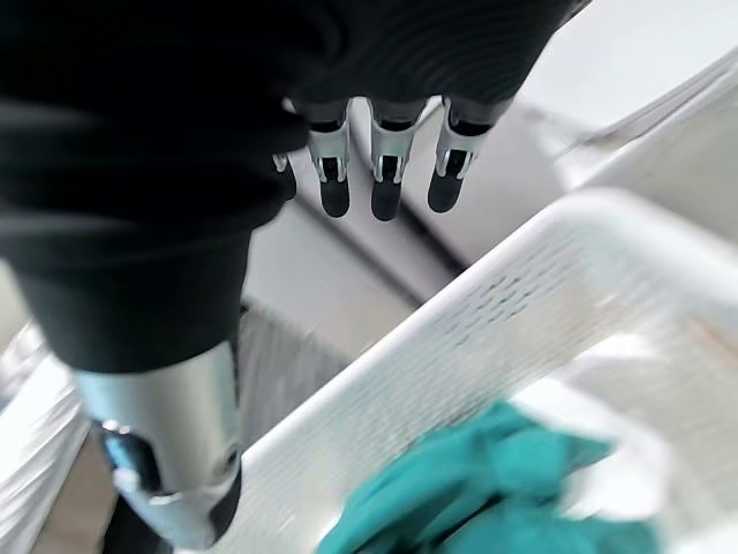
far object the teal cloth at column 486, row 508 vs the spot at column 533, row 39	the teal cloth at column 486, row 508
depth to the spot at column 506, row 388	29.7 cm
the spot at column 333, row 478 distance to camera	30.5 cm
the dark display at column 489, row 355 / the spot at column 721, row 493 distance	not visible
